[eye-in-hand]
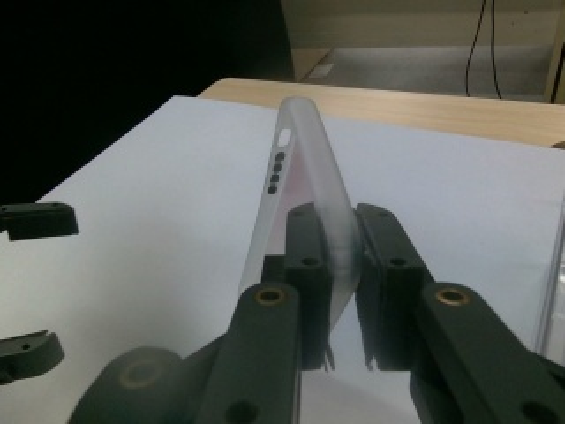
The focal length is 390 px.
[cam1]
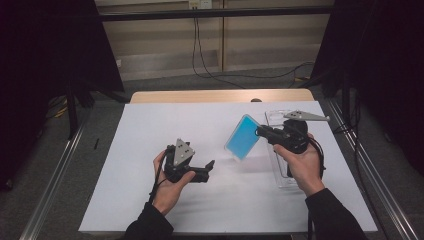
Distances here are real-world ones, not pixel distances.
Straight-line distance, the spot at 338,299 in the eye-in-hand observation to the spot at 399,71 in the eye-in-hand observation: 191 cm.
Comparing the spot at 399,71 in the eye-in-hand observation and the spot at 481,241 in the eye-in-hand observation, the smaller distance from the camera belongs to the spot at 481,241 in the eye-in-hand observation.
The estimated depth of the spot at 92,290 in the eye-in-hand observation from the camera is 36 cm.
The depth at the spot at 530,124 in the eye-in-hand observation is 38 cm.
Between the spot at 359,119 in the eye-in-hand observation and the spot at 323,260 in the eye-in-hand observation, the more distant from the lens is the spot at 359,119 in the eye-in-hand observation.
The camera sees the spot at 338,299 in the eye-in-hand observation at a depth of 9 cm.
